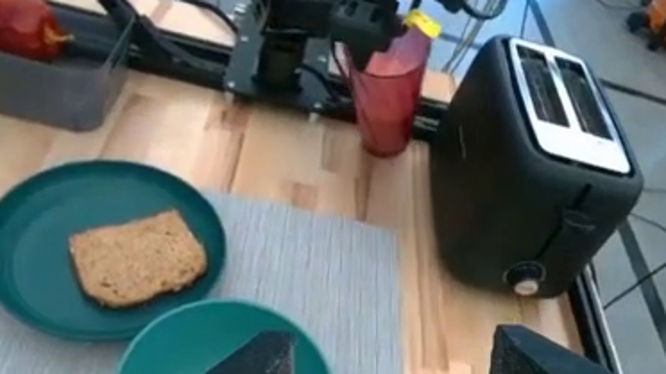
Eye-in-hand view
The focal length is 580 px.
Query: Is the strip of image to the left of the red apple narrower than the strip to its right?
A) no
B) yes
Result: B)
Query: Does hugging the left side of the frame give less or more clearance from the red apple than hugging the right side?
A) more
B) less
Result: B)
